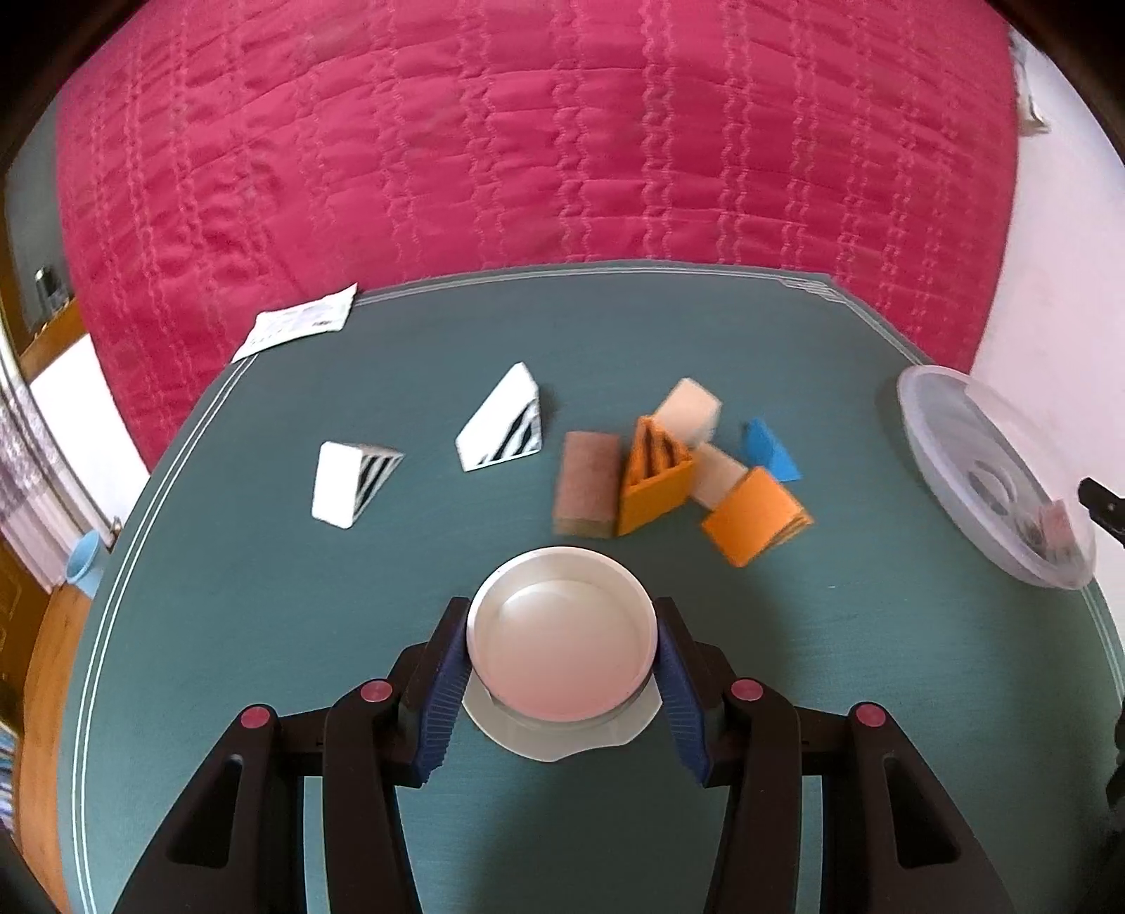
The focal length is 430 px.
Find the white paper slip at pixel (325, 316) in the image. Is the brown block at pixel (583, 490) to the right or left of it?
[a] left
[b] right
b
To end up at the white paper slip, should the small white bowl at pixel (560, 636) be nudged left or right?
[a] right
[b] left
b
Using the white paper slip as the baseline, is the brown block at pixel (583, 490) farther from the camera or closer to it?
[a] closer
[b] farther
a
